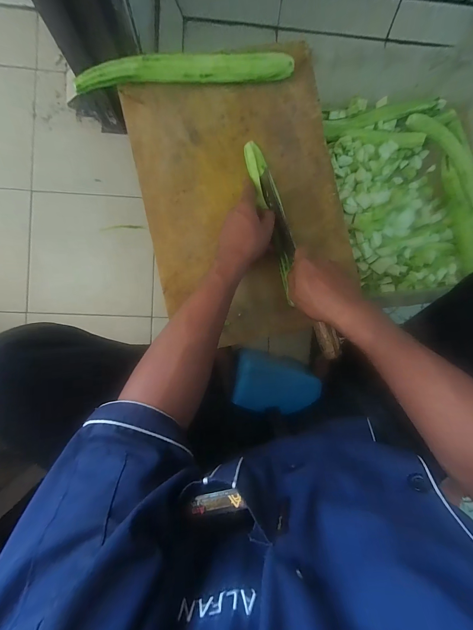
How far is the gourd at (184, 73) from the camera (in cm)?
45.5
